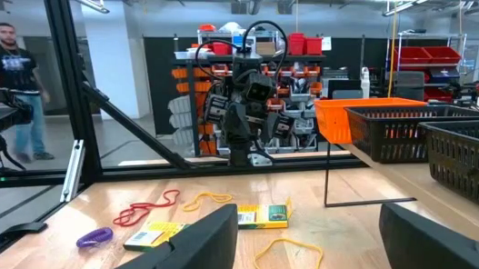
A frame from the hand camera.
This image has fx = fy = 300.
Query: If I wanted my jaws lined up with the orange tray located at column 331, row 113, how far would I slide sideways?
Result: The side-to-side move that centers the gripper on the orange tray located at column 331, row 113 is 6.4 centimeters right.
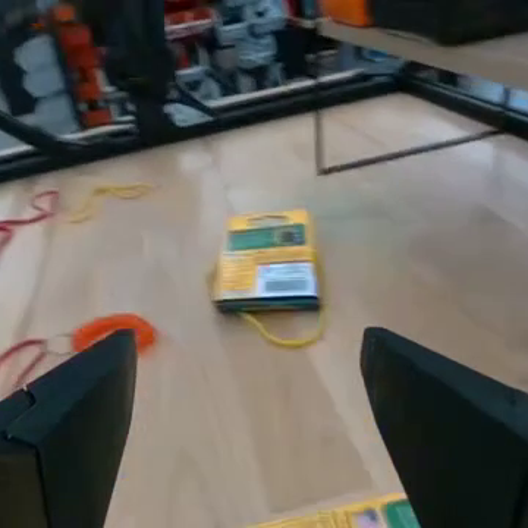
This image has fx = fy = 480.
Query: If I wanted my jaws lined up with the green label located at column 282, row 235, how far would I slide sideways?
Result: The side-to-side move that centers the gripper on the green label located at column 282, row 235 is 5.3 centimeters right.
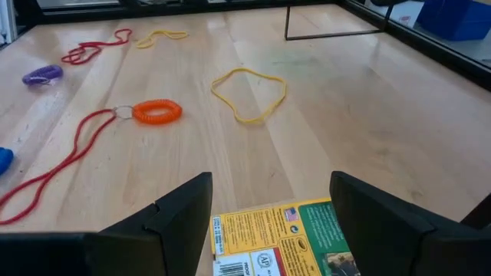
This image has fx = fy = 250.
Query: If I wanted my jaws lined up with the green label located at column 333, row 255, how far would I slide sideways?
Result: The side-to-side move that centers the gripper on the green label located at column 333, row 255 is 4.6 centimeters right.
